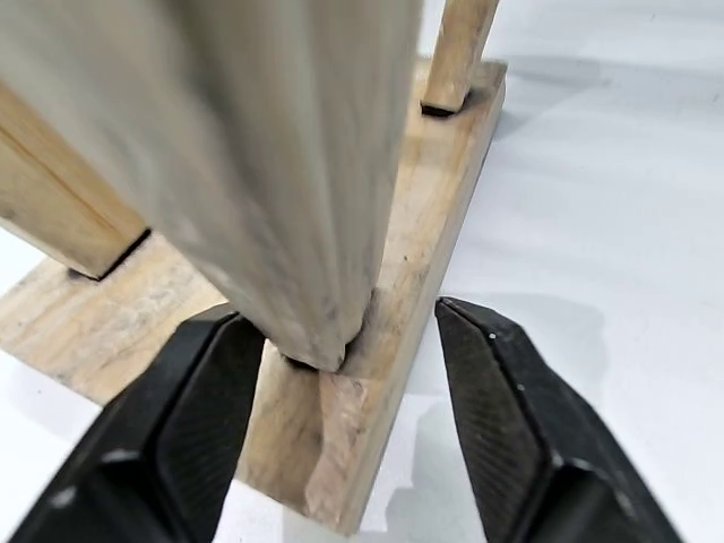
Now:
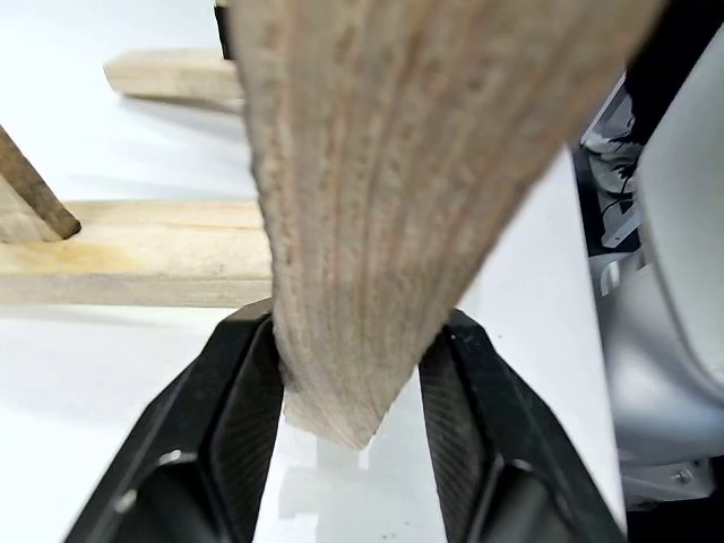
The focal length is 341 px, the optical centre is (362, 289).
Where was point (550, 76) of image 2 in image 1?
moved
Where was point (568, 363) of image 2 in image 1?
out of view
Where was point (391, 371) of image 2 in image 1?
moved
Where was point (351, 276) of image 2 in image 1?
moved
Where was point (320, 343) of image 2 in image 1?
moved
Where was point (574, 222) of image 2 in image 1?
out of view
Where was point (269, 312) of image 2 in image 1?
on the gripper
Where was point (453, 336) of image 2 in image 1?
on the gripper
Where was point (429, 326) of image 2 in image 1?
moved
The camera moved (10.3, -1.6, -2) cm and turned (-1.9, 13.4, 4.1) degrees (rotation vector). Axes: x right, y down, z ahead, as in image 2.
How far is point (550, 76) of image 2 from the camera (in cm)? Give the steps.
Match in image 1: it moved, so can't triangulate
Depth by eye: about 4.0 cm
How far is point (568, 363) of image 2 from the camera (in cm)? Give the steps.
Match in image 1: out of view, so can't triangulate
Depth by eye: about 16.6 cm
